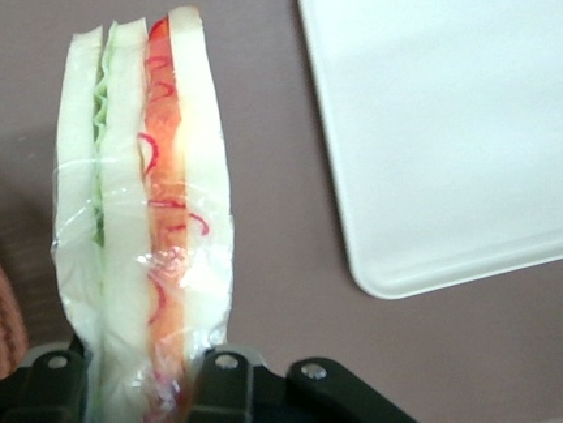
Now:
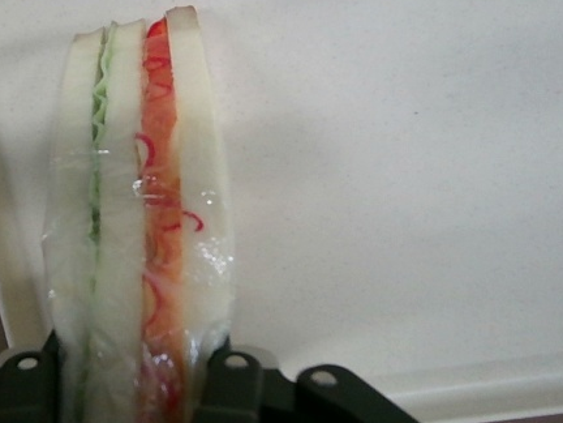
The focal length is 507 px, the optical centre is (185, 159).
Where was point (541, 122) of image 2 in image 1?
out of view
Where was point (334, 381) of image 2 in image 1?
on the gripper
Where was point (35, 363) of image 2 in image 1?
on the gripper
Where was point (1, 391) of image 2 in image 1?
on the gripper
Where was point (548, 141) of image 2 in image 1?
out of view
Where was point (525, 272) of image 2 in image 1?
out of view
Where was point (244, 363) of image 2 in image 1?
on the gripper
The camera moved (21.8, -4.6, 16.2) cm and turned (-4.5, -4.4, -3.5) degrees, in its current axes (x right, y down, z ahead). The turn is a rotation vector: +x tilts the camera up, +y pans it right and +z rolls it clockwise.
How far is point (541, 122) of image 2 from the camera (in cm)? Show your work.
Match in image 1: out of view, so can't triangulate
Depth: about 19.3 cm
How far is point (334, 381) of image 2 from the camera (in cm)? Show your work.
Match in image 1: it moves with the camera, so can't triangulate
Depth: about 10.6 cm
